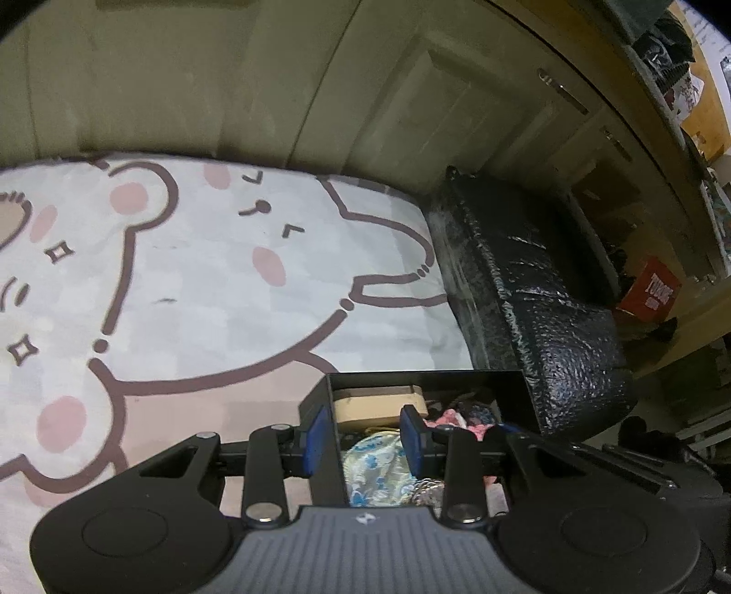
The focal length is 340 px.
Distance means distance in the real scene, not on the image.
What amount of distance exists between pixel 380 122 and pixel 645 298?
19.68 inches

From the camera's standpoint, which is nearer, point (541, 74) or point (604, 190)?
point (541, 74)

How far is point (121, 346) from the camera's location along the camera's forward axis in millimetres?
217

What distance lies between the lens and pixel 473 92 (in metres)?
0.310

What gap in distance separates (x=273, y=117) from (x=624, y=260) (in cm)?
71.1

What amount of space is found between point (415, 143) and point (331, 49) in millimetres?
170

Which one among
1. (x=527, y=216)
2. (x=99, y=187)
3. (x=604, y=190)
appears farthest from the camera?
(x=604, y=190)

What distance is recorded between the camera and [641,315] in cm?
46.4

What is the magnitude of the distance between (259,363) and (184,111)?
28.7 centimetres

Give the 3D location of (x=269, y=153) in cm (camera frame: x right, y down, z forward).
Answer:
(-11.5, -21.8, 35.9)

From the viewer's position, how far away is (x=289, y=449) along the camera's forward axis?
3.85 inches

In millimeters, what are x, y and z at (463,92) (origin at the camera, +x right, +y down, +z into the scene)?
(114, -279, 310)

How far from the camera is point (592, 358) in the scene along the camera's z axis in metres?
0.345

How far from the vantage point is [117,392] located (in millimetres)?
202

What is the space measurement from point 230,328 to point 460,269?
10.13 inches

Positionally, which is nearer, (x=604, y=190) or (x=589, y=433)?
(x=589, y=433)

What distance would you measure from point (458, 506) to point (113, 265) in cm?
31.4

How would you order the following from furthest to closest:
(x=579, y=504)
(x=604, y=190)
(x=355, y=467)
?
(x=604, y=190) → (x=355, y=467) → (x=579, y=504)

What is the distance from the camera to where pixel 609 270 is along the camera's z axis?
14.41 inches

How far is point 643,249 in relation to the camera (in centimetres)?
55.0

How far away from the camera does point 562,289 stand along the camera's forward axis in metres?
0.367

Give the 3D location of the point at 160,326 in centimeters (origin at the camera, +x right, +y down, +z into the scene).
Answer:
(-16.4, -0.6, 23.8)

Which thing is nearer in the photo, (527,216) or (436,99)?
(436,99)
